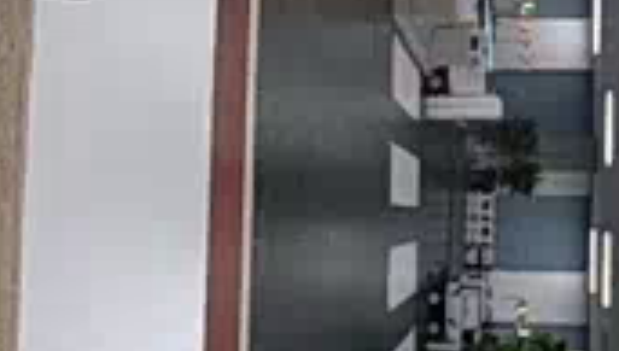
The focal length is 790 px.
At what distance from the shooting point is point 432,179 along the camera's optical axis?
955.0cm

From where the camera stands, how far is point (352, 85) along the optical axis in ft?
17.167

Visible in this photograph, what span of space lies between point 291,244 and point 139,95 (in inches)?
135.43

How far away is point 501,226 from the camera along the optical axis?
11.651 m

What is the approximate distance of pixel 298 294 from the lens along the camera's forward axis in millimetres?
4091

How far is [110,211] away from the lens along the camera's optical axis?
495 millimetres

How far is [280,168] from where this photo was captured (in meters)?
3.798

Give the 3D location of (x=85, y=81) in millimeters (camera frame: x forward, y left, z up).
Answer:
(463, 125, 53)

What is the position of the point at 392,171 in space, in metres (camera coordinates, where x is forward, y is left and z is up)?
(6.881, -0.744, 0.031)

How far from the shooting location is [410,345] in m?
7.867

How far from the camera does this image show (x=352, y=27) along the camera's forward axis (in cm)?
520.0

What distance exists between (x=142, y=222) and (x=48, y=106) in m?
0.126

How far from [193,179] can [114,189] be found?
0.112 meters

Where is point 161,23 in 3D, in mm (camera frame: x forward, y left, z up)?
(551, 99, 103)

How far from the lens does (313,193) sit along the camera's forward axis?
4.331 metres

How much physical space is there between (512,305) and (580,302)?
1024mm
